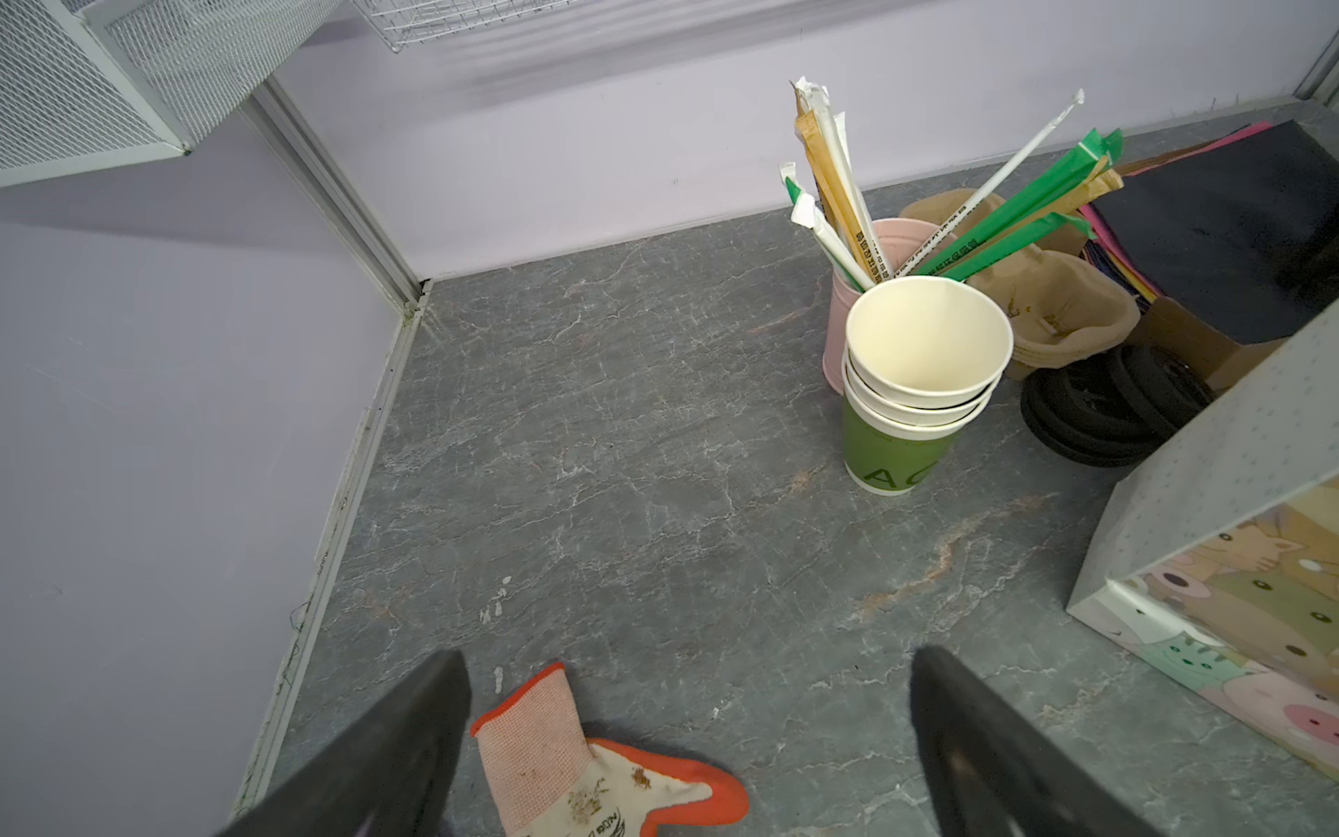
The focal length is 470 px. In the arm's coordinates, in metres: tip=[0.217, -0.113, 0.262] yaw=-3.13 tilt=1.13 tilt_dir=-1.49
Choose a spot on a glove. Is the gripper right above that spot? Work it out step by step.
Glove: at (573, 768)
Going straight down, the gripper lands at: (731, 759)
Offset right in the picture ~ -0.096 m
Offset up in the picture ~ -0.004 m
Picture right, in the arm's axes = (cos(yaw), sin(yaw)) = (cos(-3.13), sin(-3.13)) = (-1.000, -0.012)
Picture up, in the arm's axes = (-sin(yaw), cos(yaw)) = (0.012, -1.000)
Move = offset right * picture right + offset up * picture up = -0.096 * (-1.000, -0.012) + (-0.004) * (0.012, -1.000) = (0.096, 0.005) m
Goal = tip + move = (0.217, -0.113) + (0.096, 0.005) = (0.313, -0.108) m
Length of the move = sqrt(0.096**2 + 0.005**2) = 0.096 m
Lined up (within 0.02 m)? 0.096 >= 0.02, so no
